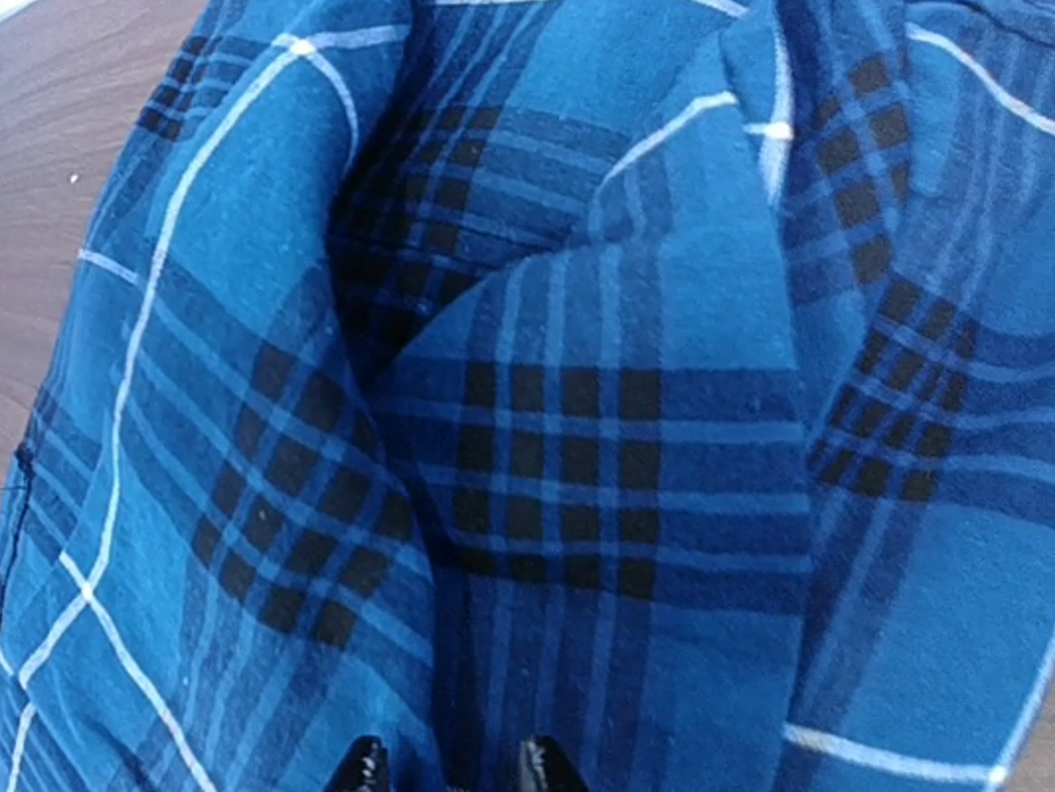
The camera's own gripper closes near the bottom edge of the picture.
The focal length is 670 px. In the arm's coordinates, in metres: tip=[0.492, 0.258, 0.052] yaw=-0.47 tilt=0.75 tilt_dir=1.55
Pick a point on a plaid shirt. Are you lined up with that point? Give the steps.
Plaid shirt: at (562, 348)
Going straight down, the gripper lands at: (494, 744)
Error right in the image ≈ 0.019 m
Error up in the image ≈ 0.064 m
Image right, in the arm's axes = (cos(yaw), sin(yaw)) = (cos(-0.47), sin(-0.47)) = (0.892, -0.453)
Image up, in the arm's axes = (-sin(yaw), cos(yaw)) = (0.453, 0.892)
Move = error right · image right + error up · image up = 0.019 · (0.892, -0.453) + 0.064 · (0.453, 0.892) = (0.046, 0.048) m
New position = tip + move = (0.492, 0.258) + (0.046, 0.048) = (0.538, 0.306) m
Length of the move = √(0.046² + 0.048²) = 0.066 m
Lined up (within 0.02 m)? 0.066 ≥ 0.02, so no
